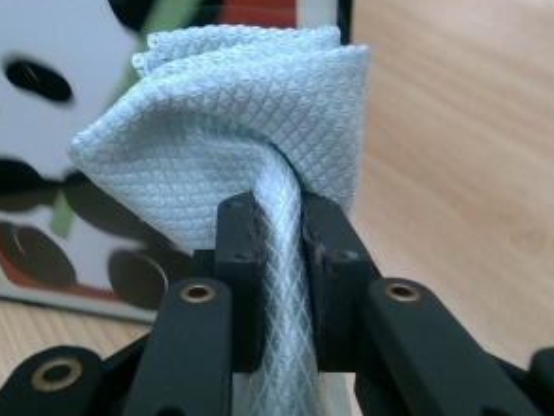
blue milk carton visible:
N
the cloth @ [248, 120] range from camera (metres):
0.089
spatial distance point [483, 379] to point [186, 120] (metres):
0.072
